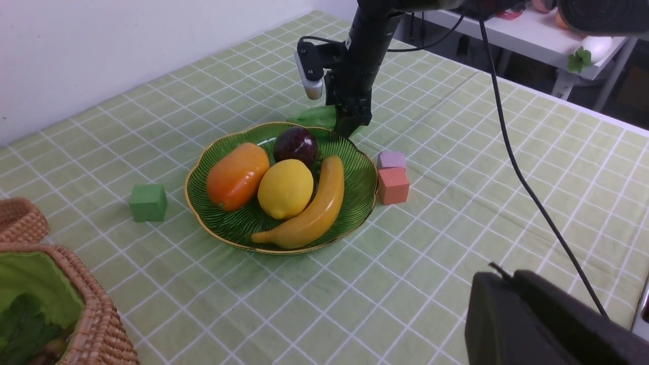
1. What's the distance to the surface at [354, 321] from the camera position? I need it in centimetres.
47.2
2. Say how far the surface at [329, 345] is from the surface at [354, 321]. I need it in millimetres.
37
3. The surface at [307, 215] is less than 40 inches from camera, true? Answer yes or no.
Yes
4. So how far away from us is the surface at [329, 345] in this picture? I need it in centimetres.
45.2
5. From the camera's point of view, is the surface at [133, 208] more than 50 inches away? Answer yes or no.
No
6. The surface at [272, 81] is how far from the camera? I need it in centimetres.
81.5
